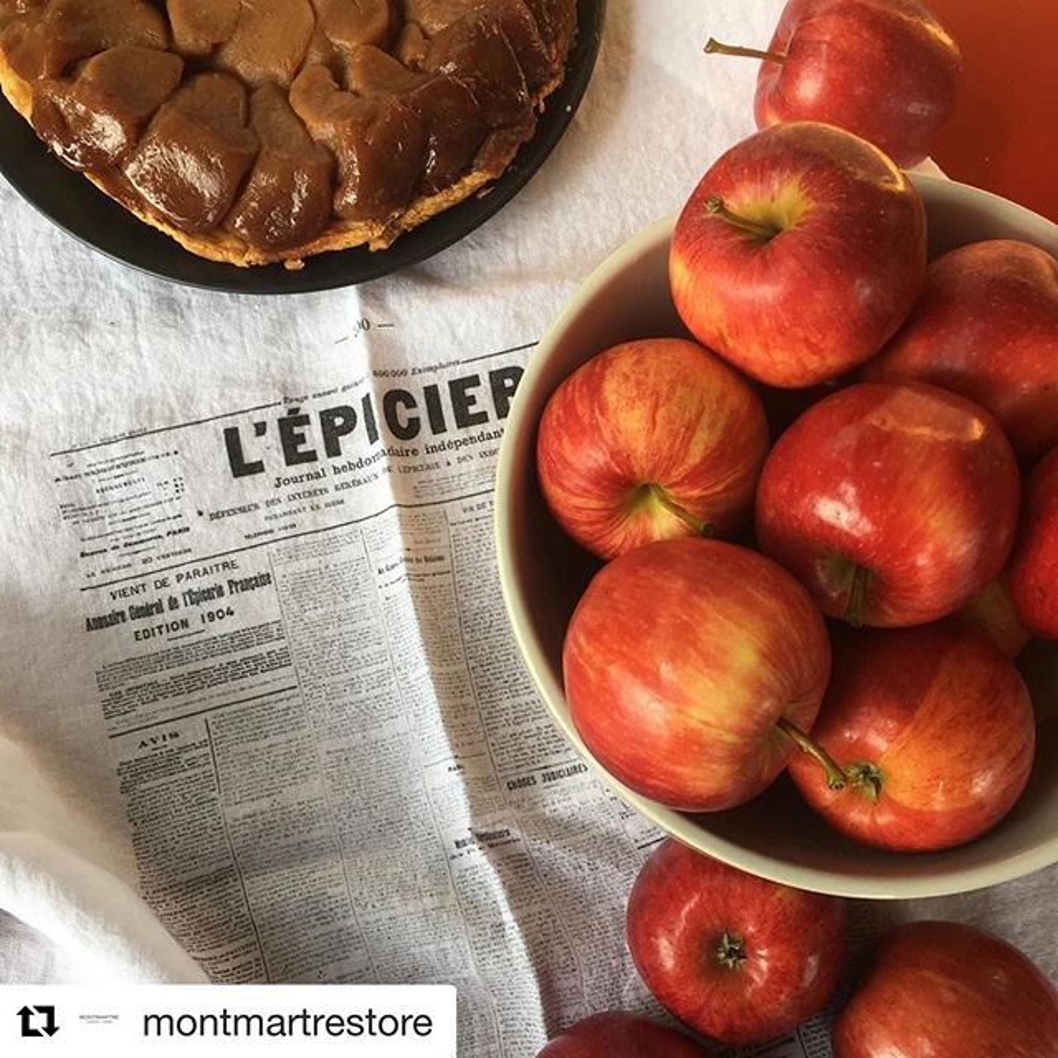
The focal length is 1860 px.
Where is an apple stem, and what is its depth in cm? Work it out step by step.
Pixel: (743, 52)
Endpoints: (706, 45), (786, 58)
Size in pixels = sqrt((786 - 706)^2 + (58 - 45)^2) = 81 px
Actual size ≈ 2.6 cm
Distance = focal length * actual size / size in pixels = 1860 * 2.6 / 81 = 59.7 cm
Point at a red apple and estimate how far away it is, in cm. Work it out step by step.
Pixel: (695, 670)
Endpoints: (688, 809), (701, 538)
Size in pixels = sqrt((701 - 688)^2 + (809 - 538)^2) = 271 px
Actual size ≈ 7.1 cm
Distance = focal length * actual size / size in pixels = 1860 * 7.1 / 271 = 48.7 cm
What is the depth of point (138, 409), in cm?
64.8
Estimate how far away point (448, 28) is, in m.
0.623
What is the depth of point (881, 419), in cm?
49.5
